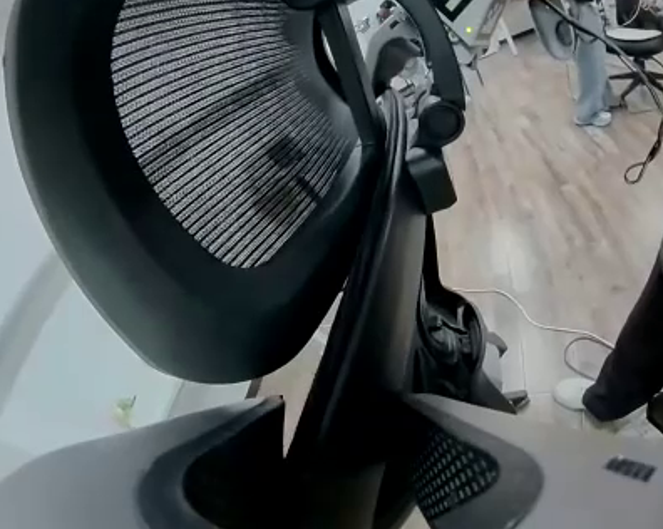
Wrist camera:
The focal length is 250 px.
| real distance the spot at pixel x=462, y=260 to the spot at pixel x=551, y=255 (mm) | 438 |
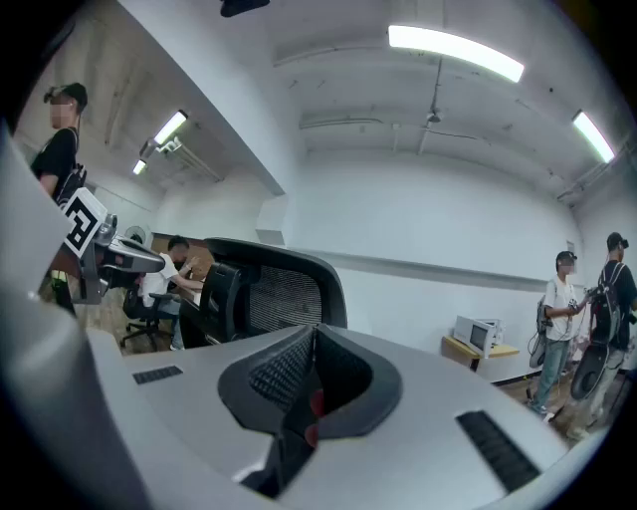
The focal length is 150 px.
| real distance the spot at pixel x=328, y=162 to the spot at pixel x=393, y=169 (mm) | 971 |
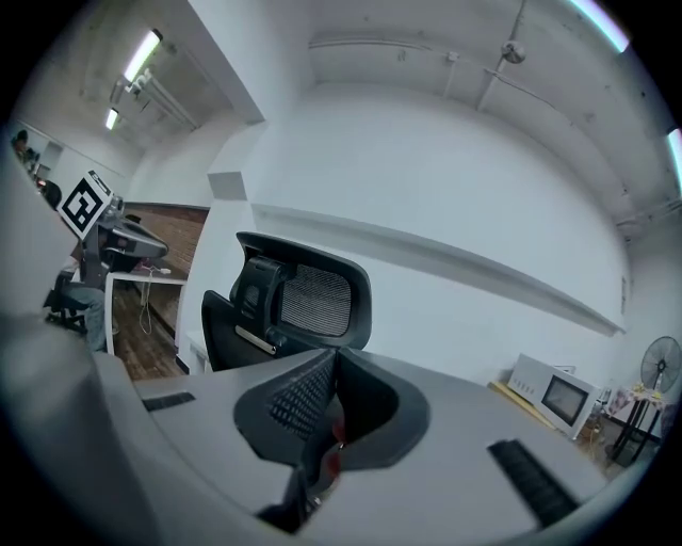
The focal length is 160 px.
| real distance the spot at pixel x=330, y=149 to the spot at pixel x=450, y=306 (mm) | 1409 |
